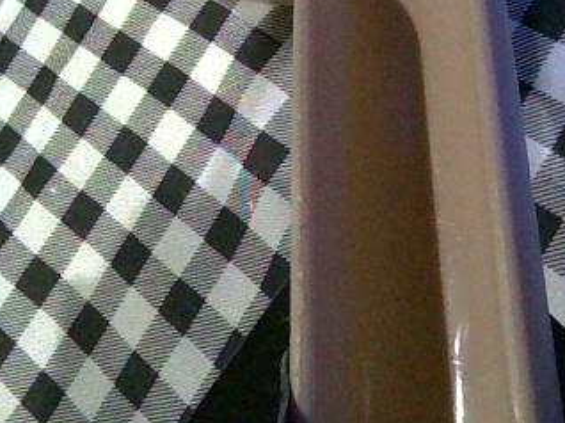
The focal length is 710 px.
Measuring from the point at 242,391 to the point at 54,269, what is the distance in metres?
0.133

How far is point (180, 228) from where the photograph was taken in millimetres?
185

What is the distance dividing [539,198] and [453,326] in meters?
0.070

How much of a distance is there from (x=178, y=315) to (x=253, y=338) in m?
0.094

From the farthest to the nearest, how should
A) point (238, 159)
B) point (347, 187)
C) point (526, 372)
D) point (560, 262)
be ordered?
point (238, 159), point (560, 262), point (347, 187), point (526, 372)

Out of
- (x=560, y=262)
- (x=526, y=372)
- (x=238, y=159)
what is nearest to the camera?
(x=526, y=372)

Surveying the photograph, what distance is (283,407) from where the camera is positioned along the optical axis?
0.258 ft

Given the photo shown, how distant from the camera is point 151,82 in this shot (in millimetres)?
199

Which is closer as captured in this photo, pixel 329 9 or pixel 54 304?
pixel 329 9

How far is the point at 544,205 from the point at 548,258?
11mm

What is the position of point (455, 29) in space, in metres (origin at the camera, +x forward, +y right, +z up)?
(0.093, 0.023, 0.025)

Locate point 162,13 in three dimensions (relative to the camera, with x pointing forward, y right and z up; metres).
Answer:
(0.203, -0.034, 0.057)

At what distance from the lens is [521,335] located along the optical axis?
0.073m

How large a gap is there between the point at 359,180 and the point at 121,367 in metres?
0.111

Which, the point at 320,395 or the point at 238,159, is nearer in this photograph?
the point at 320,395

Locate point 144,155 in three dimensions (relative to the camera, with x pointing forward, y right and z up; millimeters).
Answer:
(195, -37, 15)

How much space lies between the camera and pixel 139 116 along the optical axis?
0.198 meters

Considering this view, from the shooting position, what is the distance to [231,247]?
0.580 feet

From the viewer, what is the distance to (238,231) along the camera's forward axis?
6.95 inches

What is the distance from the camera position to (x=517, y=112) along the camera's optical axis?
0.083 metres

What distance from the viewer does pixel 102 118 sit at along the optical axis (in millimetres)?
204

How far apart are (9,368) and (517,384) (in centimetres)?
15.9

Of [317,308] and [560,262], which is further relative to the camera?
[560,262]
